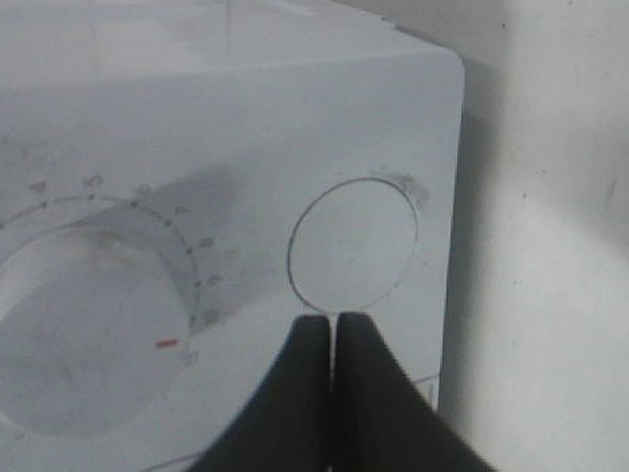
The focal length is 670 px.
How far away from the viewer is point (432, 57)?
0.156 meters

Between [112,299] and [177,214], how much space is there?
0.024 meters

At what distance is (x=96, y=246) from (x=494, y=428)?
0.434 ft

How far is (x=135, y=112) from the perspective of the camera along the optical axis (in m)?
0.132

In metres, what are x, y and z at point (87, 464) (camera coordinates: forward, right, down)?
(0.158, -0.051, 0.051)

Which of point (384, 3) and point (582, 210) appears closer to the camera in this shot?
point (582, 210)

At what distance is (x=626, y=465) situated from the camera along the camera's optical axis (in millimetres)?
156

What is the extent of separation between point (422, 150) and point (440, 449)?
97mm

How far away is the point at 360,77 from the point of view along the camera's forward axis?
0.150 m

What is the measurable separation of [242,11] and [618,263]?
13.3 cm

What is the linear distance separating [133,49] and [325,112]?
47mm

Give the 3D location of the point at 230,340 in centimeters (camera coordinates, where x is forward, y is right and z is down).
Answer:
(16.0, -2.0, 2.4)

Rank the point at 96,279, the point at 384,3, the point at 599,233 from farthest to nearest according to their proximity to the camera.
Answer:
the point at 384,3, the point at 599,233, the point at 96,279

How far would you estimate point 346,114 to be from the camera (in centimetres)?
15.1

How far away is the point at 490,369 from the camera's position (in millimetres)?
201

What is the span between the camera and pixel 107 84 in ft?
0.421

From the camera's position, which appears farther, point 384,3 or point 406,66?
point 384,3

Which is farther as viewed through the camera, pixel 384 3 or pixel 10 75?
pixel 384 3

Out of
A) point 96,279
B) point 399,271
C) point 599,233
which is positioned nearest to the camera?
point 96,279

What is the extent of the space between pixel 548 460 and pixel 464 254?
0.059 metres

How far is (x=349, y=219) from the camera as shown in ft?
0.528

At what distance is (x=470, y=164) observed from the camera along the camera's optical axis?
19.3 cm

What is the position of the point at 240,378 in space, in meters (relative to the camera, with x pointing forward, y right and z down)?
(0.166, -0.018, 0.034)
